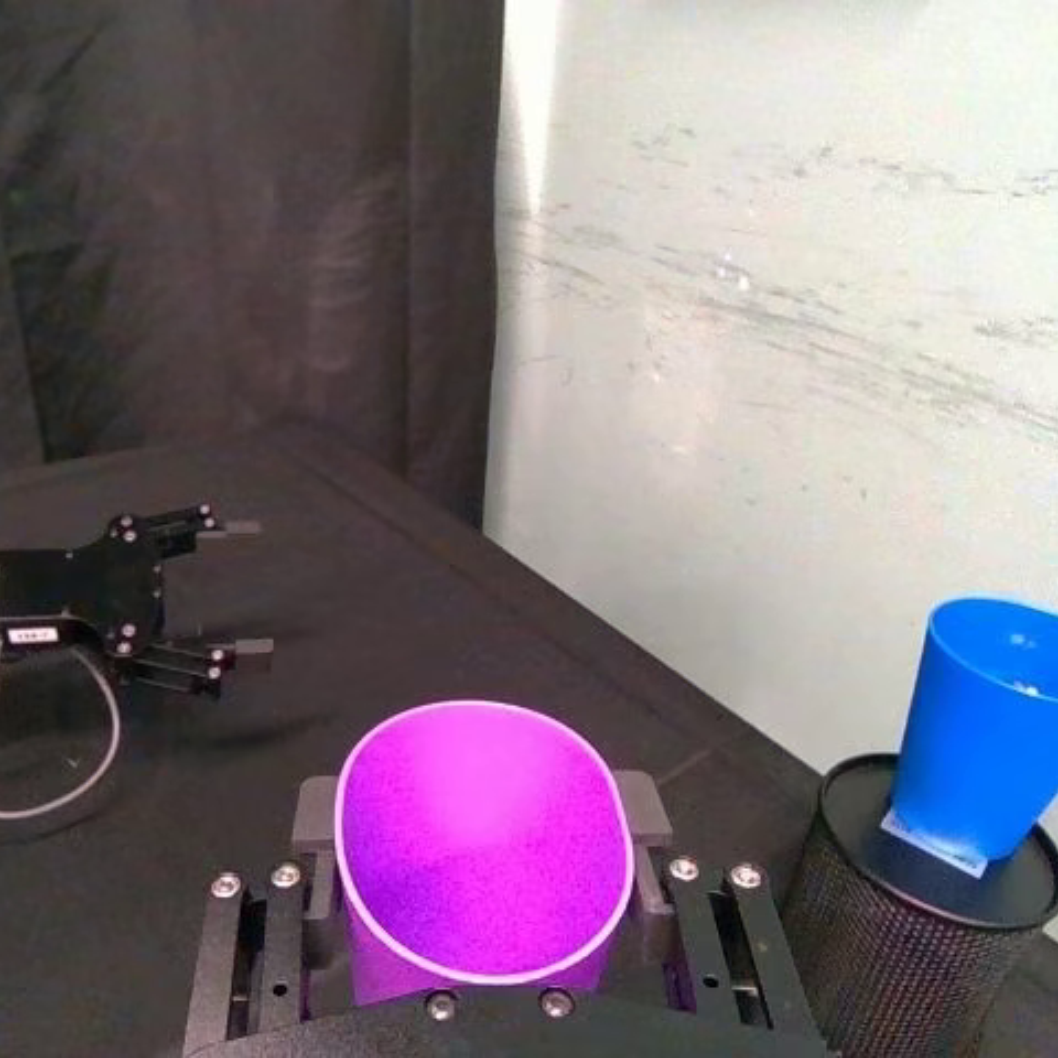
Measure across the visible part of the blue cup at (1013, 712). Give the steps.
Real size ≈ 9.3 cm
Edges: (982, 857), (1036, 609)
Size in the image = √((1036 − 982)² + (857 − 609)²) = 254 px
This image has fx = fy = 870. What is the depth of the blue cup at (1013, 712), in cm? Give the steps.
Distance from the camera = focal length × real size / size in the image = 870 × 9.3 / 254 = 31.9 cm
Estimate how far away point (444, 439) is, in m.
1.017
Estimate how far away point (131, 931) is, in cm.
38.5
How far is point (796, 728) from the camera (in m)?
0.833
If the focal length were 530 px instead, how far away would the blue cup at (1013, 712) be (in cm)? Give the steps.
Distance from the camera = focal length × real size / size in the image = 530 × 9.3 / 254 = 19.4 cm
